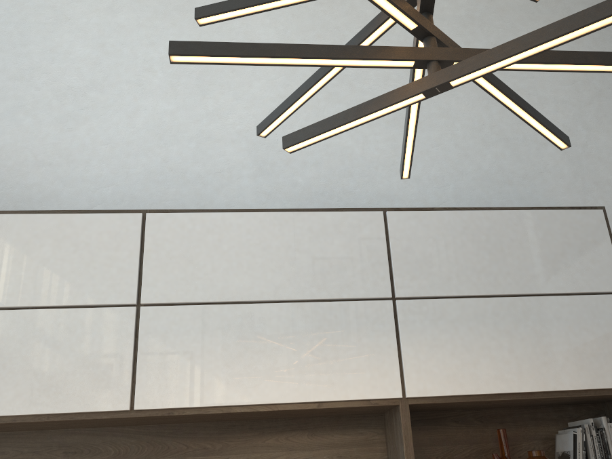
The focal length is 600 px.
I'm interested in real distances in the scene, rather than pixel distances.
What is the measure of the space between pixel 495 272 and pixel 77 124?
2.10 m

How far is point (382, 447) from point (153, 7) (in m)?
2.56

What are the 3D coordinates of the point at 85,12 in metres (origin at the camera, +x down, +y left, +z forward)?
(-1.17, 1.18, 3.26)

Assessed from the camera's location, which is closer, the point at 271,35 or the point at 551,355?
the point at 551,355

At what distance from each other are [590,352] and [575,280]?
1.00 ft

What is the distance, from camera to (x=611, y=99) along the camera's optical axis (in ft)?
10.9

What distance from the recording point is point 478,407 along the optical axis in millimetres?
2537

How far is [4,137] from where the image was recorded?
9.63ft

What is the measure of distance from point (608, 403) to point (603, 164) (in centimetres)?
126

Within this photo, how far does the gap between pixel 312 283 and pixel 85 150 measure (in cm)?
136

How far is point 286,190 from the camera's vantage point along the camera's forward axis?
295 centimetres

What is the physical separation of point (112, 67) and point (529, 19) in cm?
238

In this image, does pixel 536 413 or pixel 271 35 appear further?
pixel 271 35

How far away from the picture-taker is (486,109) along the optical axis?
3.23 meters

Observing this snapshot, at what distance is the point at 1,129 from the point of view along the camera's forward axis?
9.68 feet

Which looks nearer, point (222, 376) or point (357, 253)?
point (222, 376)

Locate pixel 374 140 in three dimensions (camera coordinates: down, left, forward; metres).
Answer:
(-0.46, -0.36, 3.10)

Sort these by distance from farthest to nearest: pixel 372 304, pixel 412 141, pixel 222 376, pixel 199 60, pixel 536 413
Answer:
pixel 536 413, pixel 372 304, pixel 222 376, pixel 412 141, pixel 199 60

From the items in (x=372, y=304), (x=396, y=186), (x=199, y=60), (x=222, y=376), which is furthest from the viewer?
(x=396, y=186)

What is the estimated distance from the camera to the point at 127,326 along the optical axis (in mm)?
2285

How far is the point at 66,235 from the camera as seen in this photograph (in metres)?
2.41

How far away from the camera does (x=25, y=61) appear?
10.2 ft

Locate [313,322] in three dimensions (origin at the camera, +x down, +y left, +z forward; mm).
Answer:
(362, -28, 2347)
